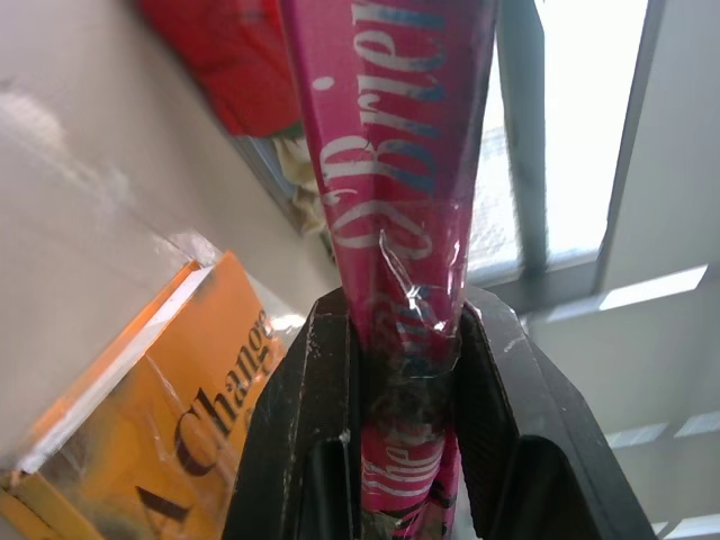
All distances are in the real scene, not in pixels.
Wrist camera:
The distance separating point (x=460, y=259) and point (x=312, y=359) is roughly 0.027 m.
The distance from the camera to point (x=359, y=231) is 0.062 m.
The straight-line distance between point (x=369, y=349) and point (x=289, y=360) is 0.012 m.
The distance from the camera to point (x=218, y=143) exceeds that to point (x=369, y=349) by 0.293 m.
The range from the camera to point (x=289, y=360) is 0.069 m.
